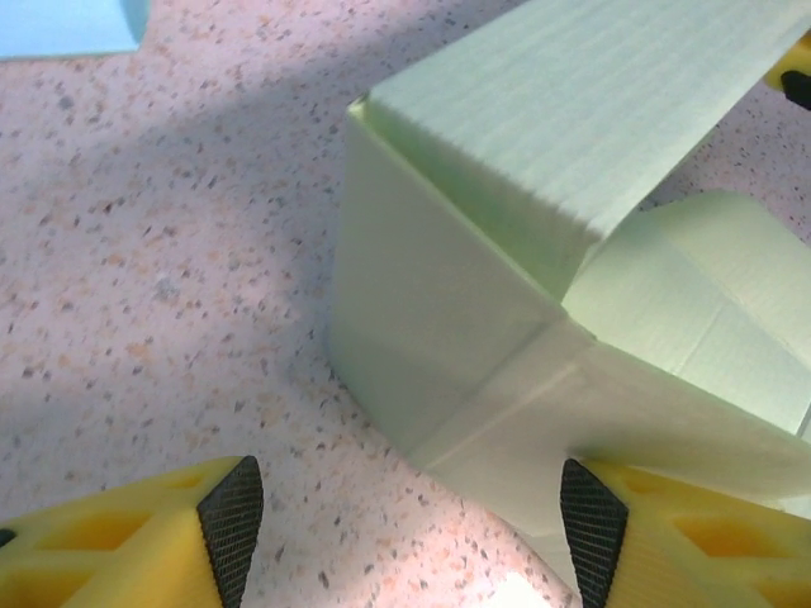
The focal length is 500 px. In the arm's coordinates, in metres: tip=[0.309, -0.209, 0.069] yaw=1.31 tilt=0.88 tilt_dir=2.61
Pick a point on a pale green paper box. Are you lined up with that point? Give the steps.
Pale green paper box: at (527, 322)
Where the gripper would land if it went straight down: (352, 485)
Gap right in the image ~ 0.006 m
Gap up in the image ~ 0.021 m
Image right, in the arm's axes = (cos(yaw), sin(yaw)) = (cos(1.31), sin(1.31)) = (0.258, 0.966)
Image up, in the arm's axes = (-sin(yaw), cos(yaw)) = (-0.966, 0.258)
Move = gap right * image right + gap up * image up = 0.006 * (0.258, 0.966) + 0.021 * (-0.966, 0.258) = (-0.019, 0.011) m
New position = tip + move = (0.309, -0.209) + (-0.019, 0.011) = (0.290, -0.198) m
Length of the move = sqrt((-0.019)**2 + 0.011**2) = 0.022 m
Lined up (within 0.02 m)? 0.022 >= 0.02, so no
